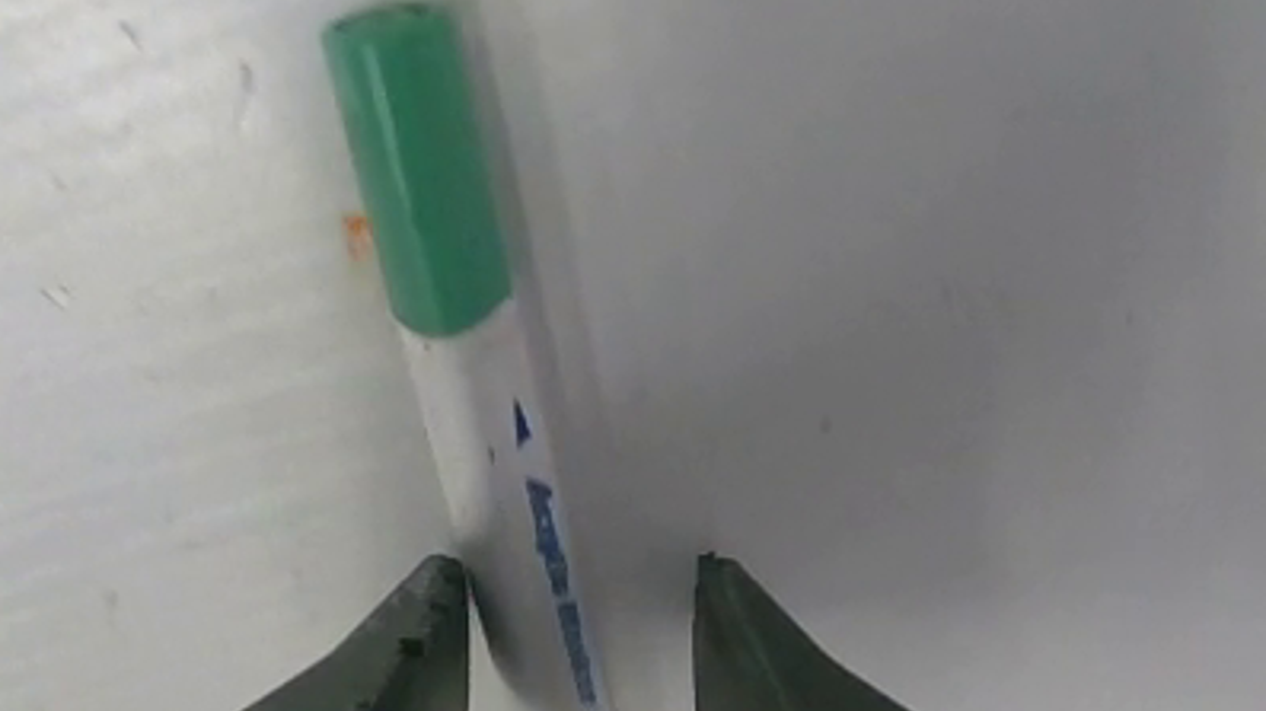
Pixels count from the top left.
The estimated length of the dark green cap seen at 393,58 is 1.2 inches.
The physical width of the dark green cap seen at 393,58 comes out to 0.5 inches.
